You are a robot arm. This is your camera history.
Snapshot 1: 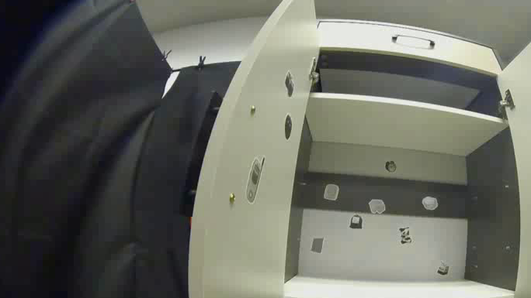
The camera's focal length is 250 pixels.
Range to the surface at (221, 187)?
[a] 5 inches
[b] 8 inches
[b] 8 inches

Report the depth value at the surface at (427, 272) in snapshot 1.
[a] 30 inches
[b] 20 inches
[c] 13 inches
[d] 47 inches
[b] 20 inches

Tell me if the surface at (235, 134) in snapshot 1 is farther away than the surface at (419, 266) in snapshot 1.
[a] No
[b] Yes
[a] No

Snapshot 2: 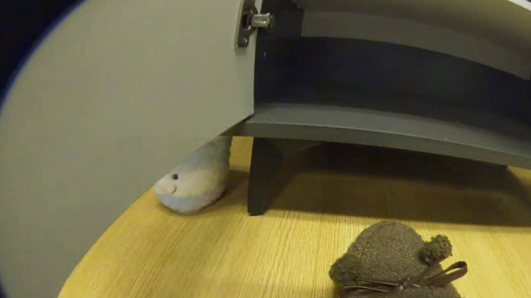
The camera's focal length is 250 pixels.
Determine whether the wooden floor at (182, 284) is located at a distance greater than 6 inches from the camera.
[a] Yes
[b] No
[a] Yes

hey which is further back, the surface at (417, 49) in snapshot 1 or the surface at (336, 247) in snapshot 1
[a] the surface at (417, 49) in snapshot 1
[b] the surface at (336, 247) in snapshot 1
[b] the surface at (336, 247) in snapshot 1

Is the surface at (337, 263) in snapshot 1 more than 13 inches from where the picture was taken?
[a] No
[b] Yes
[b] Yes

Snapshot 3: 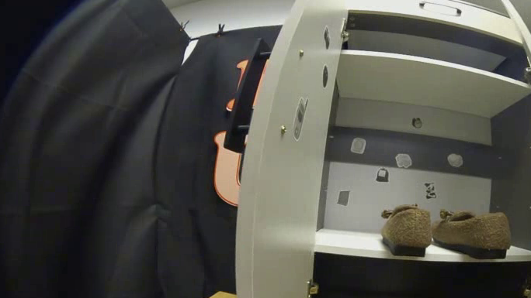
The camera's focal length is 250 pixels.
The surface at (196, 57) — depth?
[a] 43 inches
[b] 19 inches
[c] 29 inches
[a] 43 inches

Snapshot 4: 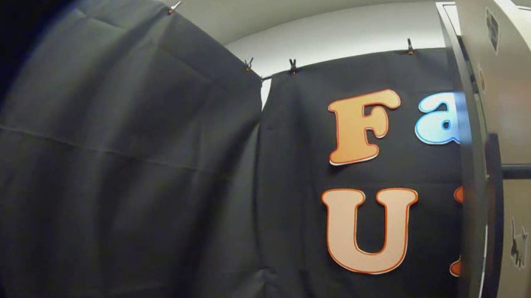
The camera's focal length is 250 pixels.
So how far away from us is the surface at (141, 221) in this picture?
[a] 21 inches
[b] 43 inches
[a] 21 inches

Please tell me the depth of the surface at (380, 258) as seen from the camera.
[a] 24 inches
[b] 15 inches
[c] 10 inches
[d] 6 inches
[a] 24 inches

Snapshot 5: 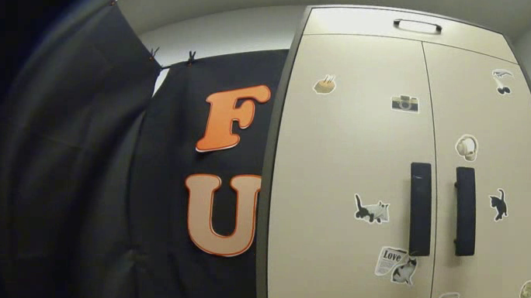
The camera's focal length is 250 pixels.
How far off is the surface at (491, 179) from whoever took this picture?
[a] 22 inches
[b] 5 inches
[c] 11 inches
[c] 11 inches

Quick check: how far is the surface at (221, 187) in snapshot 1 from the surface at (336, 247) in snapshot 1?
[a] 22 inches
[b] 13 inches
[a] 22 inches

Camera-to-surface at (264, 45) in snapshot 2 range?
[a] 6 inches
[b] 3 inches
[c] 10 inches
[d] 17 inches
[c] 10 inches

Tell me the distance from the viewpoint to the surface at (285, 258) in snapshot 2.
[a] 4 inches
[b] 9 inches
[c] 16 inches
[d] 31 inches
[b] 9 inches

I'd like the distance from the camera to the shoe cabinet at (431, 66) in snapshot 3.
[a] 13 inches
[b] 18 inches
[b] 18 inches

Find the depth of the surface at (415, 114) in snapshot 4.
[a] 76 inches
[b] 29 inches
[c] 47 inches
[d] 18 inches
[b] 29 inches

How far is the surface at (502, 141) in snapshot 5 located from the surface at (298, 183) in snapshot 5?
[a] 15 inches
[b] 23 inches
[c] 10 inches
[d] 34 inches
[a] 15 inches

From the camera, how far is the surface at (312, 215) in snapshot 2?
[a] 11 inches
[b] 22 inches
[a] 11 inches

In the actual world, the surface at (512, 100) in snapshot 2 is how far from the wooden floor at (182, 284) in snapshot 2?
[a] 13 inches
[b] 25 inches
[b] 25 inches

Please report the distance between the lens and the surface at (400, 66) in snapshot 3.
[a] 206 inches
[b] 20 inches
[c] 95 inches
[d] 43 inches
[b] 20 inches

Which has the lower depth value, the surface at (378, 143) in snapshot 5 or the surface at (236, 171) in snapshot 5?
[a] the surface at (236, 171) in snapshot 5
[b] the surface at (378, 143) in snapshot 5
[b] the surface at (378, 143) in snapshot 5

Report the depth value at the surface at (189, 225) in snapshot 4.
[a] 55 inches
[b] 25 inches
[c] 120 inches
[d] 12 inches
[b] 25 inches

